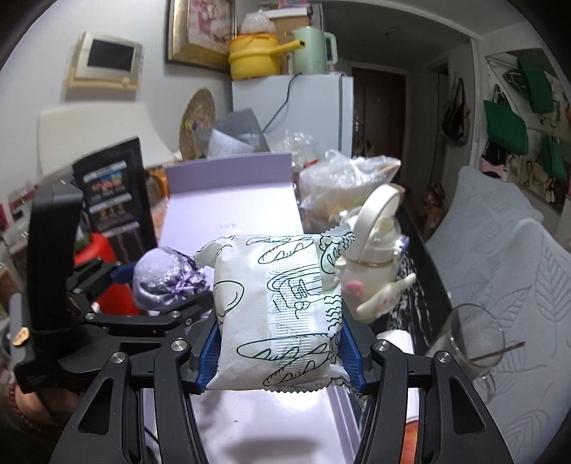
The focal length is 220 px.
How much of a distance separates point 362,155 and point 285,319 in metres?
0.966

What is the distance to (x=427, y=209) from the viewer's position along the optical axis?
187.6 centimetres

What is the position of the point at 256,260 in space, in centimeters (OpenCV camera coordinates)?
(-1.0, 0.6, 8.6)

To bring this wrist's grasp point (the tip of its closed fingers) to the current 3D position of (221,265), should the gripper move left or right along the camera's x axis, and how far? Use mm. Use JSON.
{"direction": "left", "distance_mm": 26}

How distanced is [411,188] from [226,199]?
3402 millimetres

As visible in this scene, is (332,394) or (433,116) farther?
(433,116)

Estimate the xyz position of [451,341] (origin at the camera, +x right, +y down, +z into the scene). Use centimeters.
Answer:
(16.3, 9.3, 14.7)

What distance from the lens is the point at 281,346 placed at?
0.071 m

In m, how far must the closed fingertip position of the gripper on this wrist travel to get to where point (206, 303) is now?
0.071

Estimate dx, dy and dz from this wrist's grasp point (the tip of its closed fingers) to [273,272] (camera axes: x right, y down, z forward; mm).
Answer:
(-4, -26, -46)

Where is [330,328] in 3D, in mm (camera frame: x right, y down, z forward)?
(19, 32, 77)

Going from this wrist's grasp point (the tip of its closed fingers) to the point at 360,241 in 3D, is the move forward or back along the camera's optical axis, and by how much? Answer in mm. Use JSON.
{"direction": "forward", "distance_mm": 87}

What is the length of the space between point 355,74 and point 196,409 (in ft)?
13.023

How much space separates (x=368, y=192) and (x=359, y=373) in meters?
0.318

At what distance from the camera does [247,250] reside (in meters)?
0.089

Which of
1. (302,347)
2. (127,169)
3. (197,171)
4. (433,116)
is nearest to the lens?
(302,347)

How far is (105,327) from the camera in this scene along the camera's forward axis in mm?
98

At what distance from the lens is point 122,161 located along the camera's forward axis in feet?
0.867

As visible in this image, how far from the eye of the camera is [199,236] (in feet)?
1.021

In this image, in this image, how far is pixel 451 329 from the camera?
15.7 centimetres

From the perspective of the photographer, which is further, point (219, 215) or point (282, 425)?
point (219, 215)

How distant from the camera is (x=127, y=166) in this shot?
27.0cm

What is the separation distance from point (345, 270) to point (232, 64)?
3.083ft

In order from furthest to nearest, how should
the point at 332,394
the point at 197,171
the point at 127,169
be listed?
the point at 197,171
the point at 127,169
the point at 332,394

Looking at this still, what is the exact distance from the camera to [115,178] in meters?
0.267

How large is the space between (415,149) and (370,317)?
3.386m

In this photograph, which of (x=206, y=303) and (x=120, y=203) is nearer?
(x=206, y=303)
